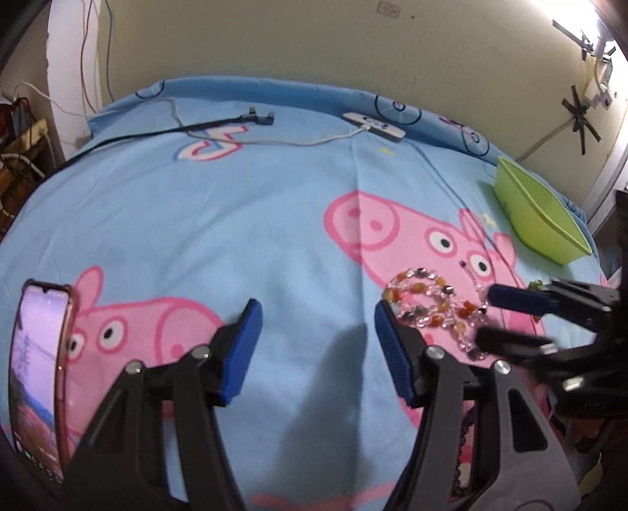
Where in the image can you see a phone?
(39, 366)

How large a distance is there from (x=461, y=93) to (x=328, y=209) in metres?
0.36

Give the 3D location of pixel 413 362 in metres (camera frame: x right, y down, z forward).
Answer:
(0.033, 0.038, 0.071)

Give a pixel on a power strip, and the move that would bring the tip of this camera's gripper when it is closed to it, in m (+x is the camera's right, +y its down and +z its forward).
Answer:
[373, 126], offset (0.082, -0.212, 0.181)

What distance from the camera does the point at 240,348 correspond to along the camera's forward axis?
0.08m

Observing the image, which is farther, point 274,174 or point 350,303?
point 274,174

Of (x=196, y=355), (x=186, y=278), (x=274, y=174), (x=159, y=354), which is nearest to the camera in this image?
(x=196, y=355)

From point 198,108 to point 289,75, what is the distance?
15.2cm

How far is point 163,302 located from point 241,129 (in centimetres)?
22.6

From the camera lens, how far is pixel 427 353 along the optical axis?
72mm

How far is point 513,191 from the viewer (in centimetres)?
22.9

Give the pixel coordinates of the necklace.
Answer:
[432, 311]

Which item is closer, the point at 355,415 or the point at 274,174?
the point at 355,415

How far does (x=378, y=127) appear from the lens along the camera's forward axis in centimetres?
31.2

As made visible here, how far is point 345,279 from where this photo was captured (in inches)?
5.79

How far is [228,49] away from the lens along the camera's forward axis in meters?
0.27

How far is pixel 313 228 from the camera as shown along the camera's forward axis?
17.0 cm

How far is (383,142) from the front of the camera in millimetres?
299

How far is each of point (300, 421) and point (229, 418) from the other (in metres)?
0.03

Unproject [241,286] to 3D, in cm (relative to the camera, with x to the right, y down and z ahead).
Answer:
(-4.2, 2.1, 13.1)
